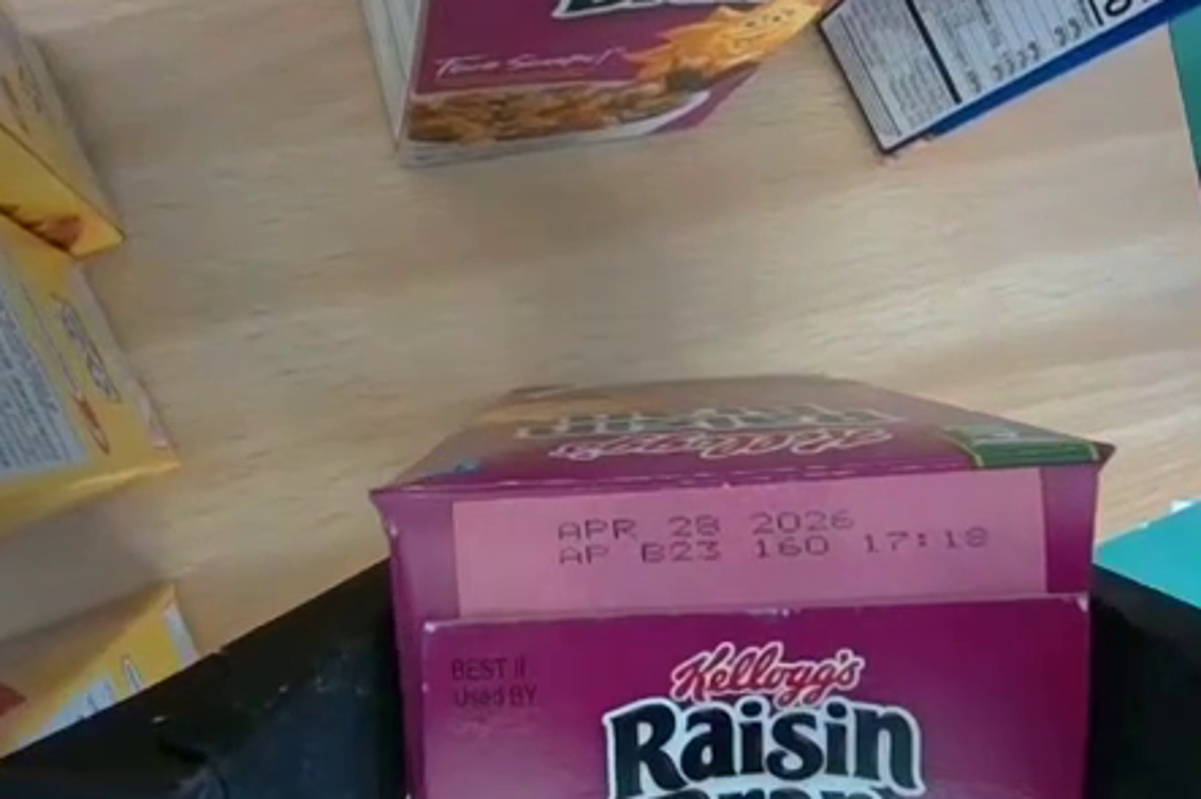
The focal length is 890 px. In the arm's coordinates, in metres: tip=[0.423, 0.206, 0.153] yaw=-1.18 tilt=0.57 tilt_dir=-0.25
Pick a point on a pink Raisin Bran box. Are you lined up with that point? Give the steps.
Pink Raisin Bran box: pixel (736, 645)
Spot straight below the gripper: (753, 596)
Gap right in the image: about -0.012 m
Gap up in the image: about -0.003 m
Image right, in the arm's axes = (cos(yaw), sin(yaw)) = (cos(-1.18), sin(-1.18)) = (0.381, -0.925)
Image up, in the arm's axes = (-sin(yaw), cos(yaw)) = (0.925, 0.381)
Move = gap right * image right + gap up * image up = -0.012 * (0.381, -0.925) + (-0.003) * (0.925, 0.381) = (-0.007, 0.010) m
New position = tip + move = (0.423, 0.206) + (-0.007, 0.010) = (0.416, 0.216) m
Distance to move = sqrt((-0.007)^2 + 0.010^2) = 0.012 m
Lined up (within 0.02 m)? 0.012 < 0.02, so yes
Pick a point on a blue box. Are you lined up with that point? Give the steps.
Blue box: pixel (1026, 23)
Spot straight below the gripper: (753, 596)
Gap right in the image: about 0.079 m
Gap up in the image: about 0.110 m
Image right, in the arm's axes = (cos(yaw), sin(yaw)) = (cos(-1.18), sin(-1.18)) = (0.381, -0.925)
Image up, in the arm's axes = (-sin(yaw), cos(yaw)) = (0.925, 0.381)
Move = gap right * image right + gap up * image up = 0.079 * (0.381, -0.925) + 0.110 * (0.925, 0.381) = (0.132, -0.031) m
New position = tip + move = (0.423, 0.206) + (0.132, -0.031) = (0.555, 0.175) m
Distance to move = sqrt(0.132^2 + (-0.031)^2) = 0.136 m
Lined up (within 0.02 m)? 0.136 >= 0.02, so no
